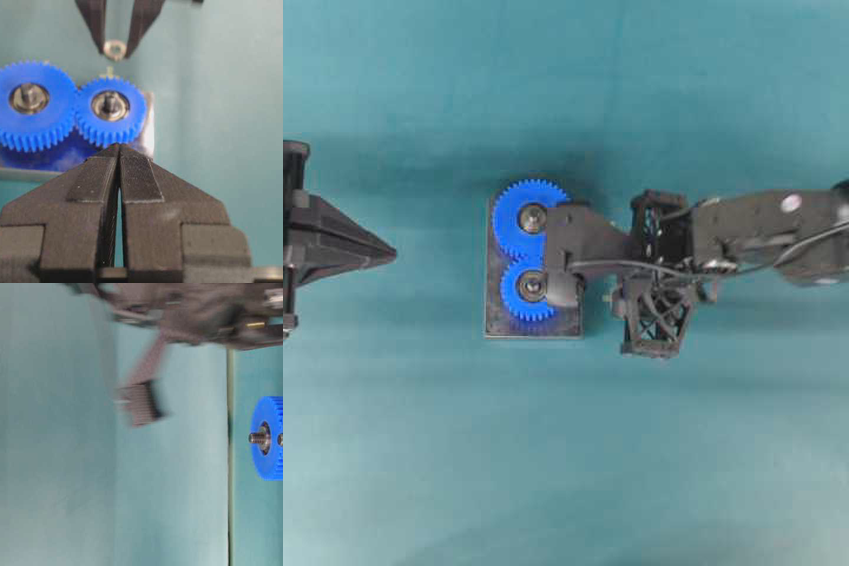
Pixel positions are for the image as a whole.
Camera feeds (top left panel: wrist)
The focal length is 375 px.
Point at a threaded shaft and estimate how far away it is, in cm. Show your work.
Location: (29, 92)
Edge pixels: (28, 83), (31, 105)
Size in the image = sqrt((31 - 28)^2 + (105 - 83)^2) = 22 px
Actual size ≈ 1.8 cm
Distance = focal length * actual size / size in the image = 375 * 1.8 / 22 = 30.7 cm
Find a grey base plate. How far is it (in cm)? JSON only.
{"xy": [10, 168], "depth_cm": 31.9}
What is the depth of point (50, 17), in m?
0.438
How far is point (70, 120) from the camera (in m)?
0.307
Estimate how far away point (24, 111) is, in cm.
30.4
